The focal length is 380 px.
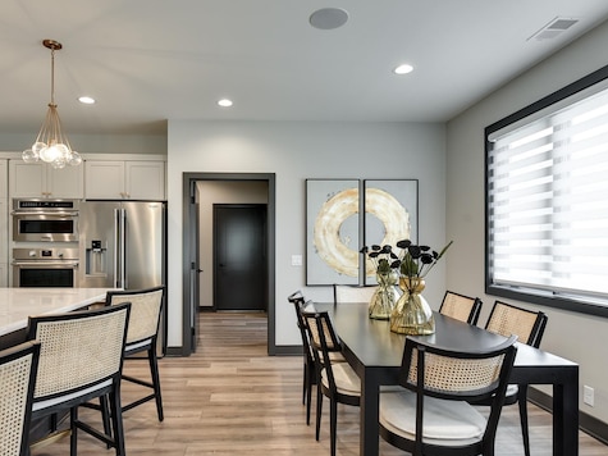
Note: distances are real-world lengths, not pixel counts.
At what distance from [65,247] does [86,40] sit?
7.92ft

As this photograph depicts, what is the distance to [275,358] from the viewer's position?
4163 millimetres

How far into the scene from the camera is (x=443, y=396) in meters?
1.54

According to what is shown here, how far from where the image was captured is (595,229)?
269 centimetres

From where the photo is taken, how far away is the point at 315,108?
398 cm

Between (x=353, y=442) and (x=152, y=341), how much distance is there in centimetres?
142

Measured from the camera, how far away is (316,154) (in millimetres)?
4419

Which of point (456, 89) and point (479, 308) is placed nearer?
point (479, 308)

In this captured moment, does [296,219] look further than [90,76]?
Yes

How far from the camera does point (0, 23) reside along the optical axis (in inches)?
87.9

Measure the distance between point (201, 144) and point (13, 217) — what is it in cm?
228

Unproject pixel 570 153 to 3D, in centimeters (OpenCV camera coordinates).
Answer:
(186, -52, 293)

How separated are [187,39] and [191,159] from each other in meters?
1.76

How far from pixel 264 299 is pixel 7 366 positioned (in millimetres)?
6364

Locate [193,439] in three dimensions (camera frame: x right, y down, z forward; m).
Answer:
(-0.70, 1.33, 2.31)

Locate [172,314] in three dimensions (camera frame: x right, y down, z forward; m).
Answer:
(-1.47, 0.96, 4.08)

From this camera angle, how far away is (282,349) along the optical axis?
14.0 ft

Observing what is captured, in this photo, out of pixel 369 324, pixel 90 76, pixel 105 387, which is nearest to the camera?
pixel 105 387

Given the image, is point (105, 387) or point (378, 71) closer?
point (105, 387)

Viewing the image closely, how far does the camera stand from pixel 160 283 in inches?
159

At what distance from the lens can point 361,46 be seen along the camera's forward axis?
9.16 feet

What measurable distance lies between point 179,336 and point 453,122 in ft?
12.7

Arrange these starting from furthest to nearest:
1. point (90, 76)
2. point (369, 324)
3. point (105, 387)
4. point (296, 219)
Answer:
point (296, 219), point (90, 76), point (369, 324), point (105, 387)
